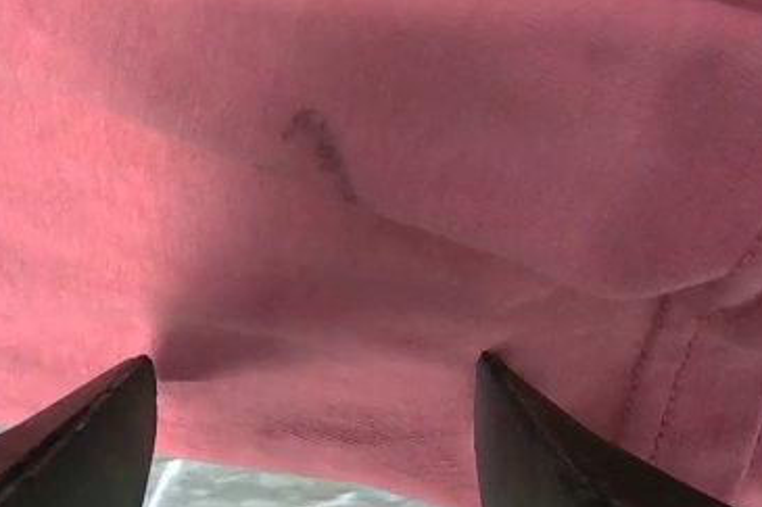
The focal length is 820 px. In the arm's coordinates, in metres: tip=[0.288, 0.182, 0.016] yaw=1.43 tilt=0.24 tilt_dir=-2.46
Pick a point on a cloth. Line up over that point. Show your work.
Cloth: at (312, 94)
Going straight down, the gripper lands at: (313, 368)
Error right in the image: about 0.001 m
Error up in the image: about 0.056 m
Image right, in the arm's axes = (cos(yaw), sin(yaw)) = (cos(1.43), sin(1.43)) = (0.140, 0.990)
Image up, in the arm's axes = (-sin(yaw), cos(yaw)) = (-0.990, 0.140)
Move = error right * image right + error up * image up = 0.001 * (0.140, 0.990) + 0.056 * (-0.990, 0.140) = (-0.055, 0.009) m
New position = tip + move = (0.288, 0.182) + (-0.055, 0.009) = (0.233, 0.191) m
Length of the move = sqrt((-0.055)^2 + 0.009^2) = 0.056 m
Already lined up (within 0.02 m)? 0.056 >= 0.02, so no
